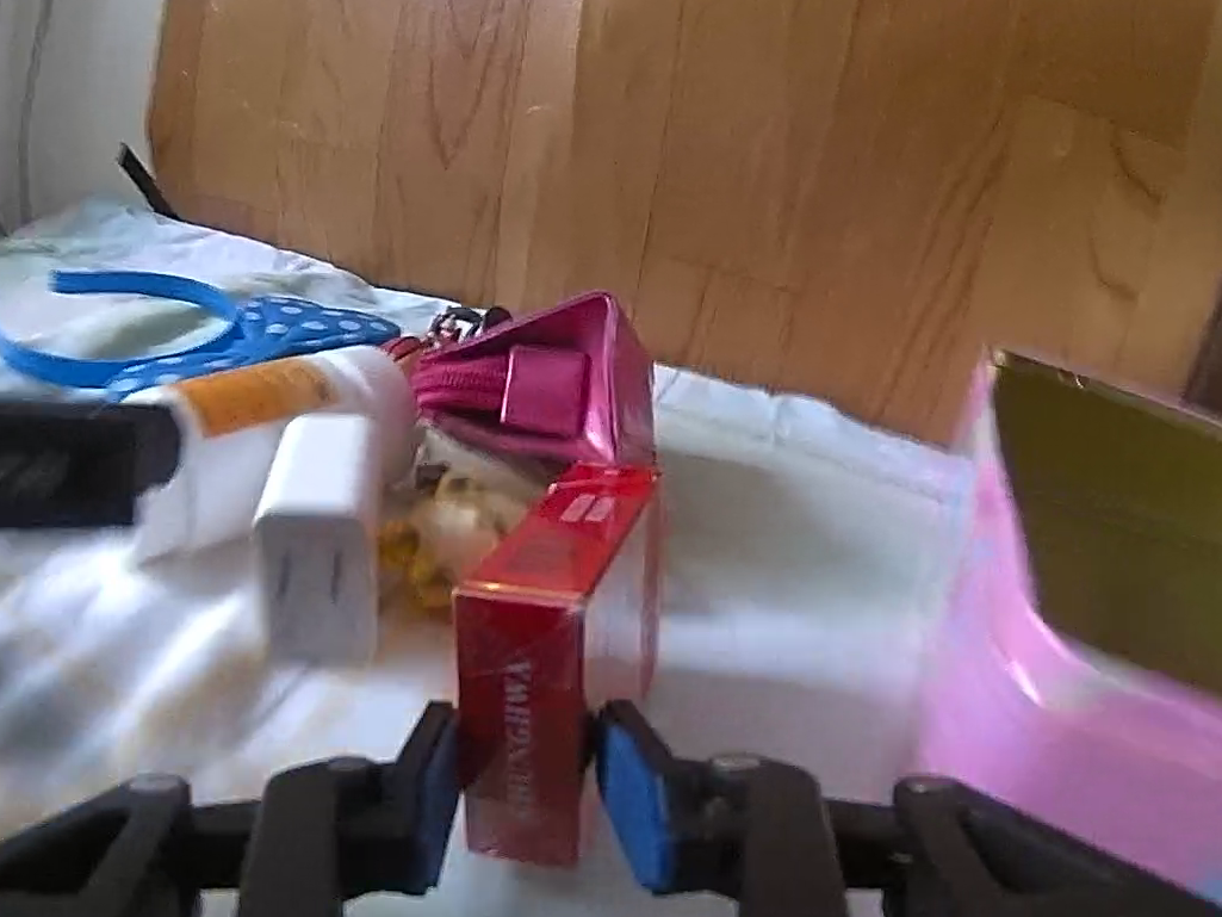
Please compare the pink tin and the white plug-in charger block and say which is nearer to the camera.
The white plug-in charger block

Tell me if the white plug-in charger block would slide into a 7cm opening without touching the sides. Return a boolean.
True

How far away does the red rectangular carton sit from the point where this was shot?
11.9cm

